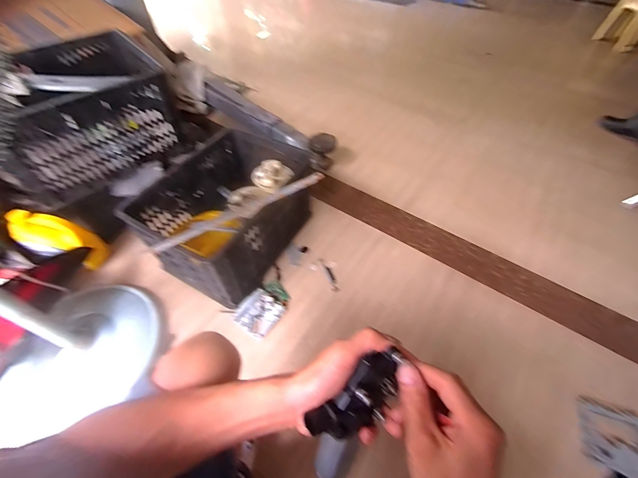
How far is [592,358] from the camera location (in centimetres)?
79.0

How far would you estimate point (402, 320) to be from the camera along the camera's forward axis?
85.6 centimetres

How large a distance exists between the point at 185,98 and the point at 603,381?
1.952m

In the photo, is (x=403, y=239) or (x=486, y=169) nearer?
(x=403, y=239)

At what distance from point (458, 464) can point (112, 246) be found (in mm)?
1157

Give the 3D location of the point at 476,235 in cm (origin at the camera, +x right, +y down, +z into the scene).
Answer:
(57.6, -1.4, 105.2)

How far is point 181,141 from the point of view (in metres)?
1.001

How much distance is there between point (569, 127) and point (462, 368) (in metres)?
1.518

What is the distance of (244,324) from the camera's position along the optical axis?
84.6cm

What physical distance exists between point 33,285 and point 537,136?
207.8 cm

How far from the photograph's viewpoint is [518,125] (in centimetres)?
155.6

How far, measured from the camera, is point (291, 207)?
90.3cm

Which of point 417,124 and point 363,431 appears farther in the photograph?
point 417,124

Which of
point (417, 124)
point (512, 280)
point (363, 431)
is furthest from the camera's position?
point (417, 124)

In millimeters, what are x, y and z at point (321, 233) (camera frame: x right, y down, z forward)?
(10, -19, 1049)

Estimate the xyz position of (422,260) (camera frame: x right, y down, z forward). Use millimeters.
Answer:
(353, 75, 974)

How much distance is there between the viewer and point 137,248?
39.69 inches

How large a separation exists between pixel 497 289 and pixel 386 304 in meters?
0.389

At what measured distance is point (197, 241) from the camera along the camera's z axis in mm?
881

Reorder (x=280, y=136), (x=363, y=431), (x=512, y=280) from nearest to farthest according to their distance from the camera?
1. (x=363, y=431)
2. (x=512, y=280)
3. (x=280, y=136)

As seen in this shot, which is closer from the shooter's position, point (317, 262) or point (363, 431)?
point (363, 431)

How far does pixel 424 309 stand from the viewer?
90.7 centimetres

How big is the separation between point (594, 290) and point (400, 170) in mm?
787
